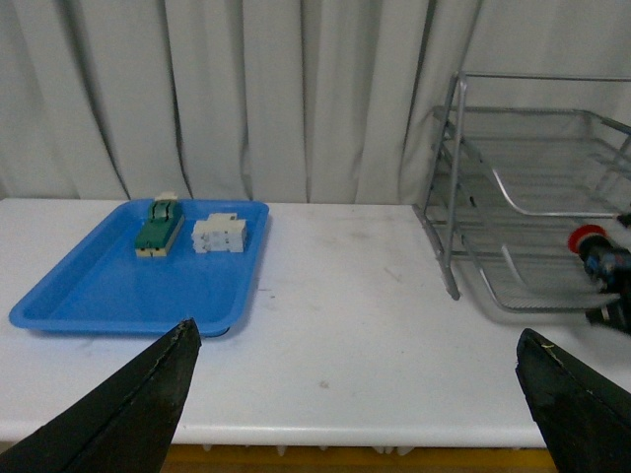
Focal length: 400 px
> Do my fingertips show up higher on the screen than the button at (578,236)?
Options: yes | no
no
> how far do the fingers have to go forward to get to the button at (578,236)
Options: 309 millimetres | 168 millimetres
309 millimetres
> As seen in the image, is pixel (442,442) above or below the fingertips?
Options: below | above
below
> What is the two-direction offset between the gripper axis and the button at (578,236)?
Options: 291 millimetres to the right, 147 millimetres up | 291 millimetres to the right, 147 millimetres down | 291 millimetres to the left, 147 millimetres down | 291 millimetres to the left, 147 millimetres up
291 millimetres to the right, 147 millimetres down
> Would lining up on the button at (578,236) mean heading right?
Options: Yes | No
Yes
